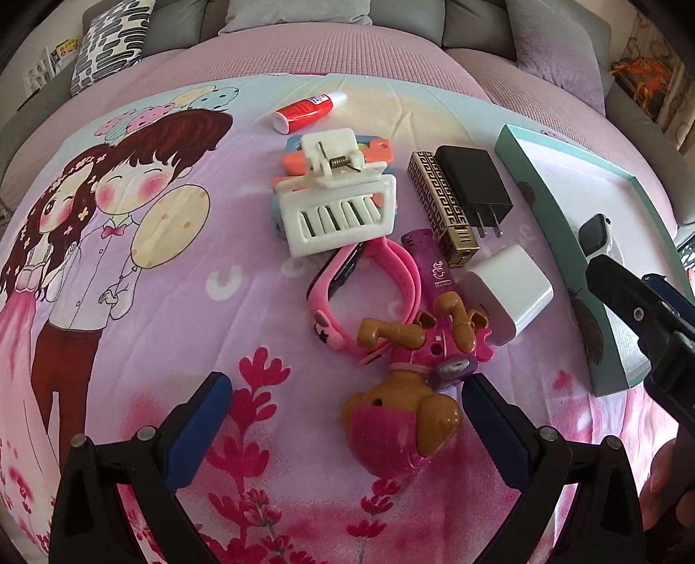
Give the depth of the surface at <158, 441> relative to the camera. Tell me briefly.
=> I'd say 5.8 cm.
Give the depth of the surface at <392, 164> relative to the camera. Tell me briefly.
=> I'd say 18.5 cm.
Give the depth of the surface at <497, 98> relative to the camera. Tell me briefly.
=> I'd say 37.4 cm.
Give the depth of the surface at <438, 251> relative to the camera. Tell me briefly.
=> I'd say 14.7 cm.
Give the depth of the surface at <384, 226> relative to the camera. Tell me briefly.
=> I'd say 12.6 cm.
Give the depth of the surface at <472, 198> relative to the camera. Tell me briefly.
=> I'd say 14.6 cm.
Tell me the distance from the camera to the surface at <189, 428>. Tell me briefly.
=> It's 6.8 cm away.
How far is the surface at <438, 251> located from the surface at <472, 198>? Tell me briefly.
=> Roughly 4.1 cm.
